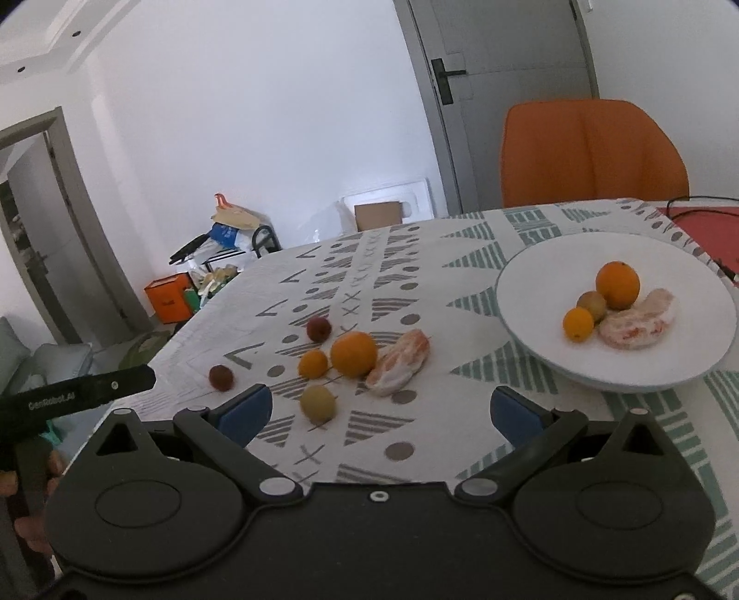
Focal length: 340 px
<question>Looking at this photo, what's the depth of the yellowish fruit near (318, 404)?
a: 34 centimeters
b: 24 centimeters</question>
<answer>b</answer>
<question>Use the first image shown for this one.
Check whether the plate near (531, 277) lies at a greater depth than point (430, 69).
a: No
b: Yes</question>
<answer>a</answer>
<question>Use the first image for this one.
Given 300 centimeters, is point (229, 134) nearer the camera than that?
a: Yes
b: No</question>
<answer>a</answer>
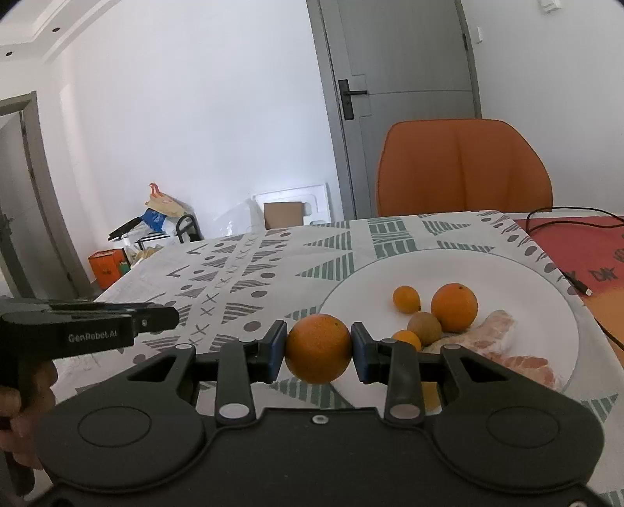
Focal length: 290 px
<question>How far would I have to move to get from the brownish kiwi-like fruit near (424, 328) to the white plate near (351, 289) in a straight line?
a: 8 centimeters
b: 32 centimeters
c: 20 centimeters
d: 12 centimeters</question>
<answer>a</answer>
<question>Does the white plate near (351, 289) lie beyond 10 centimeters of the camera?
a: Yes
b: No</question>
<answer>a</answer>
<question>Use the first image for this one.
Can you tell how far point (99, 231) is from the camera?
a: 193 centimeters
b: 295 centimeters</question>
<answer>a</answer>
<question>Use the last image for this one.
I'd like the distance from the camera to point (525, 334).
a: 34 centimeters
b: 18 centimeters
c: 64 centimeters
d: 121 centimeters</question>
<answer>b</answer>
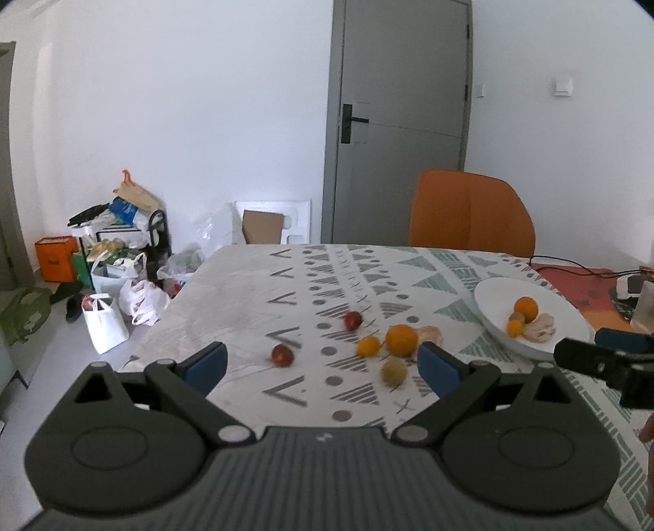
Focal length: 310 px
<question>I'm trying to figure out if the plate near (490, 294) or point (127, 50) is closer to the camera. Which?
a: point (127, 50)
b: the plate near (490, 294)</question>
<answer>b</answer>
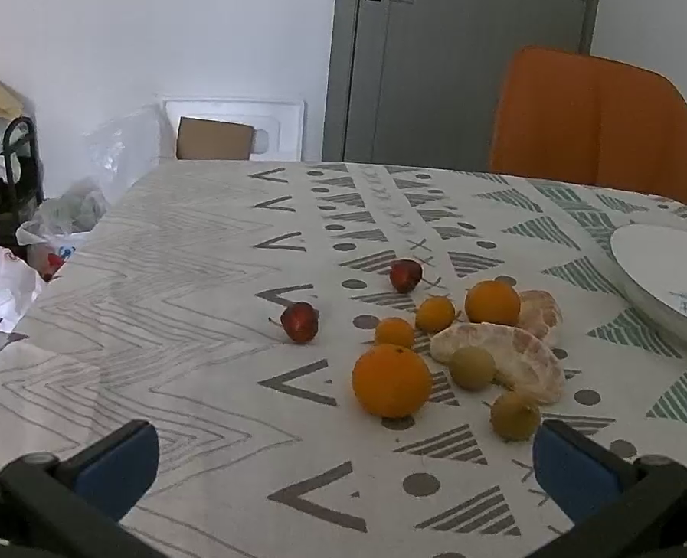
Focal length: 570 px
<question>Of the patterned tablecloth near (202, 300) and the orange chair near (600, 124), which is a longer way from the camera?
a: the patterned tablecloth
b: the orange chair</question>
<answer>b</answer>
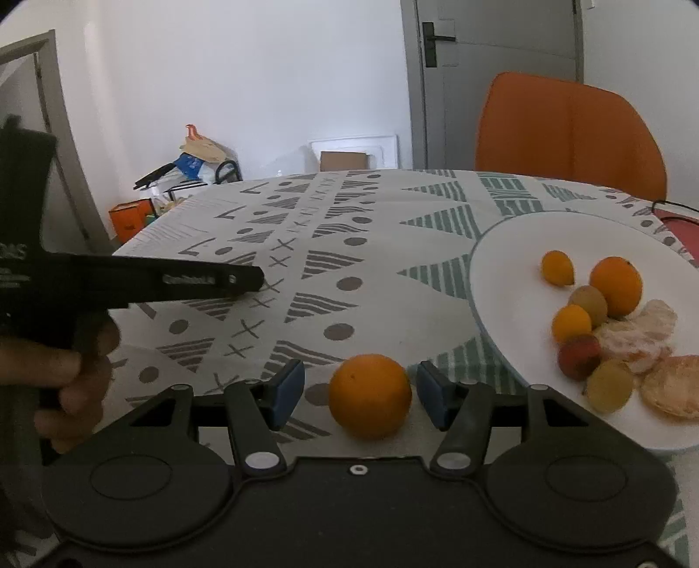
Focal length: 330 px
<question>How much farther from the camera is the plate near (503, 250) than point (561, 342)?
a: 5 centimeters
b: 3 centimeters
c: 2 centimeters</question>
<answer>a</answer>
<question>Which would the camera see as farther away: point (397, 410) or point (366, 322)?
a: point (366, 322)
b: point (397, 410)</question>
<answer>a</answer>
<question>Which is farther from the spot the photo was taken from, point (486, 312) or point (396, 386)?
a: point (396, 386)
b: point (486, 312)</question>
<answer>b</answer>
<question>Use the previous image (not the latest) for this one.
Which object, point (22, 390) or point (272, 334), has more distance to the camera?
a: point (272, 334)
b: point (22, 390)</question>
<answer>a</answer>
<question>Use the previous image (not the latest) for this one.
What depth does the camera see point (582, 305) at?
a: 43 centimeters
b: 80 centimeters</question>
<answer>a</answer>
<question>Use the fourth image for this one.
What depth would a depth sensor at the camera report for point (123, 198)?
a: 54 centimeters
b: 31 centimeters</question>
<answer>a</answer>
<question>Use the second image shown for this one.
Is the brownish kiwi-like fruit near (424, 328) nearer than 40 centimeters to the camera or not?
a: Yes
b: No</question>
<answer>a</answer>
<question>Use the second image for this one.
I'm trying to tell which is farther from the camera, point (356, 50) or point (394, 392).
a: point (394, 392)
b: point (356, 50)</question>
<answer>b</answer>
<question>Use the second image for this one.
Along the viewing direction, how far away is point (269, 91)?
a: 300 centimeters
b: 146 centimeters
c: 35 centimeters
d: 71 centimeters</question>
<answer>b</answer>
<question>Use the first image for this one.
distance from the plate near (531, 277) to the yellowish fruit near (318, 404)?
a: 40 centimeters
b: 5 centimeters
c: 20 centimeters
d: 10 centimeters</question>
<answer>c</answer>
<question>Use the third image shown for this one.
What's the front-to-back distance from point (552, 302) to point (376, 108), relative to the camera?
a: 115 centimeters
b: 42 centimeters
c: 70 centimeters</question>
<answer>a</answer>
